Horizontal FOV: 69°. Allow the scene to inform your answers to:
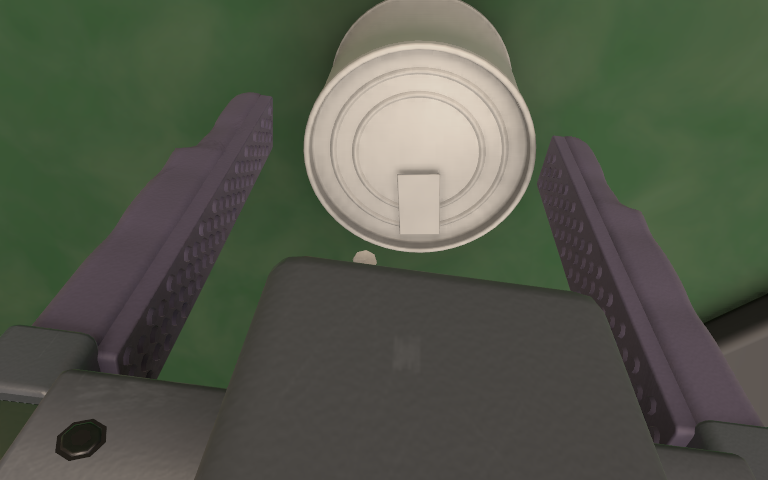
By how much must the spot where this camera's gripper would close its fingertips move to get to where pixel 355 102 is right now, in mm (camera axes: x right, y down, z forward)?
(-16, -13, 6)

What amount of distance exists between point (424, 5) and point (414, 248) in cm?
8.5

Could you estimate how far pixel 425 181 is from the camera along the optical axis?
184 mm

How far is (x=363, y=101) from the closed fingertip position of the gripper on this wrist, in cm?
2.0

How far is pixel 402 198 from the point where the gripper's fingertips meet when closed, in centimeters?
2.7

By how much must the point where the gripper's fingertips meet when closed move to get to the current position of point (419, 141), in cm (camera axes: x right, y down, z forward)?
(0.4, -0.2, 1.2)

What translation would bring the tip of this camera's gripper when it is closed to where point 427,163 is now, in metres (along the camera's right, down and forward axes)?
(0.007, 0.004, 0.016)

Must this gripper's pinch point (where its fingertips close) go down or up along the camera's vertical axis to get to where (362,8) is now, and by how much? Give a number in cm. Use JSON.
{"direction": "up", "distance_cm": 5.9}

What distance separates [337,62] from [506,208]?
7.5 centimetres

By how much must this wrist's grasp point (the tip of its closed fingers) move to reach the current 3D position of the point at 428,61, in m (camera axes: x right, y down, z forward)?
(0.006, -0.023, -0.003)

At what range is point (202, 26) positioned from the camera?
22.1 cm

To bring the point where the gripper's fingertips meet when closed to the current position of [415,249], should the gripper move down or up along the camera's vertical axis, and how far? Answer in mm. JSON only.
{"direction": "down", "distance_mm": 33}

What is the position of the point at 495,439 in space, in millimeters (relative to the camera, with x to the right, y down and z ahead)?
(8, 13, 38)

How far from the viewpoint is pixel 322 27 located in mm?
219

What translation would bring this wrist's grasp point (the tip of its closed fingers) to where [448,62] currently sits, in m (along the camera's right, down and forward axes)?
(0.011, -0.022, -0.003)

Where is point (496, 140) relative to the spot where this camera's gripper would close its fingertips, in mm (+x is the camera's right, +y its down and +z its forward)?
(28, -2, 10)

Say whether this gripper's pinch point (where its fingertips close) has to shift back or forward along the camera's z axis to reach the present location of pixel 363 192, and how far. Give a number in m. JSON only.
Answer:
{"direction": "forward", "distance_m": 0.024}

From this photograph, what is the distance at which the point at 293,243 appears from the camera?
11.09 inches

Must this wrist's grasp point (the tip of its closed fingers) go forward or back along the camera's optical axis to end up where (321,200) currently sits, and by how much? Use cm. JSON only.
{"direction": "forward", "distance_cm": 2.3}

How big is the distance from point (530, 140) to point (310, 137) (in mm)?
68
